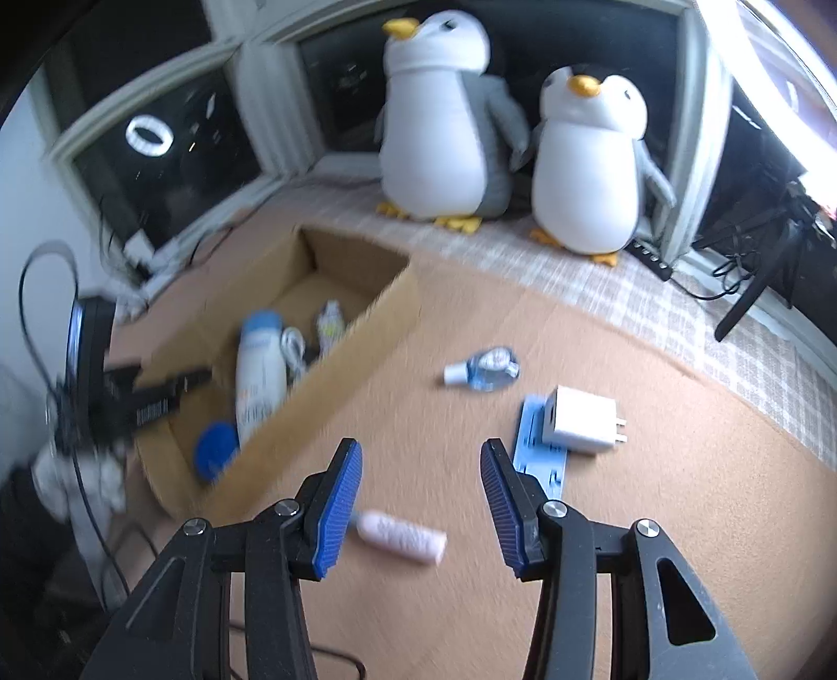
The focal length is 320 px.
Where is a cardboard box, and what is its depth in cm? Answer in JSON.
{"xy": [312, 265], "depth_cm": 34.6}
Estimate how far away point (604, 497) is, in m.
0.18
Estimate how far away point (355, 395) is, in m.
0.26
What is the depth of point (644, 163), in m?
0.21
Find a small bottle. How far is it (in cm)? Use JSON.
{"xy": [492, 369], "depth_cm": 23.2}
